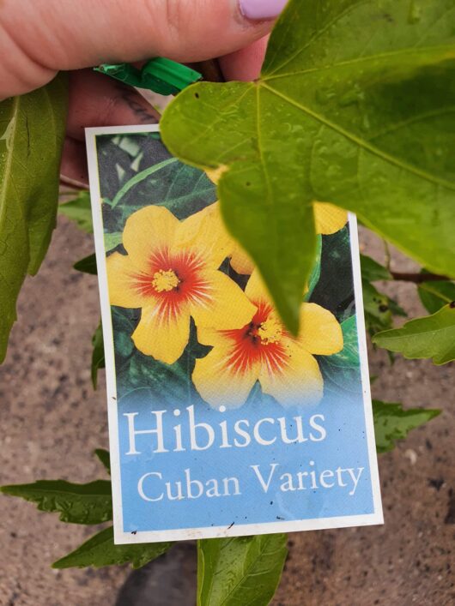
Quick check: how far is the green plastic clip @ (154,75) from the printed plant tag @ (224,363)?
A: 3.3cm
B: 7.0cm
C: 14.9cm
B
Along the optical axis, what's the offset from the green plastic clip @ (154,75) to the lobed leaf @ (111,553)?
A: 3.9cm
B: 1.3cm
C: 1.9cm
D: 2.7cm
A
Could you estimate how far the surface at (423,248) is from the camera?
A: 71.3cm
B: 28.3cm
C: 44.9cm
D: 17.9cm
D
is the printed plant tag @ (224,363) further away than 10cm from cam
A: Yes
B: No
A
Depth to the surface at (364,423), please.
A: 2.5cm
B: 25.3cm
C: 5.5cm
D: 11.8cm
B
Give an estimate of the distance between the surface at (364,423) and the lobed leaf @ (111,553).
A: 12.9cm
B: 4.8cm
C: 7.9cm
C
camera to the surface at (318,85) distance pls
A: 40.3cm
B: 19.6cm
B
